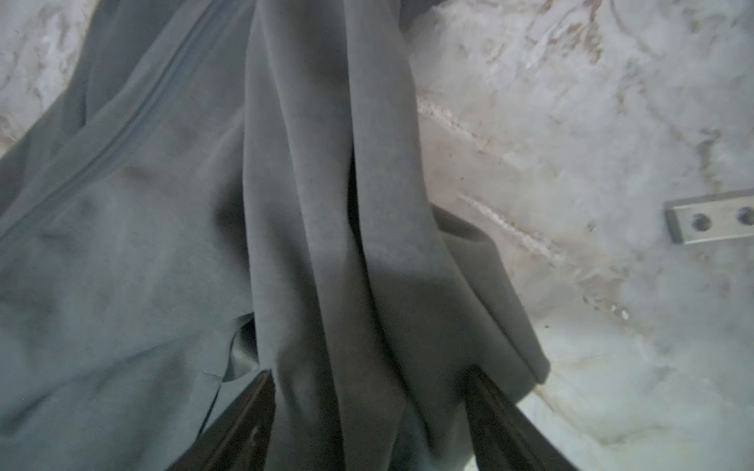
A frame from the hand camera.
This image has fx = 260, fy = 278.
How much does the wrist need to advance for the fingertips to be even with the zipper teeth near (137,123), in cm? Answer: 10.7 centimeters
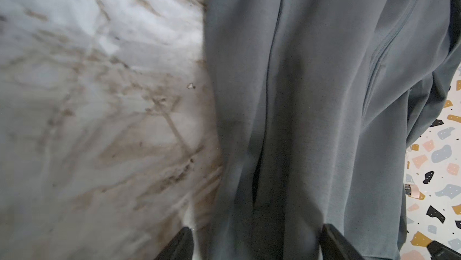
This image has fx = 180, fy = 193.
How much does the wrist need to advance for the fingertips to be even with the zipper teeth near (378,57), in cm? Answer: 12.0 centimeters
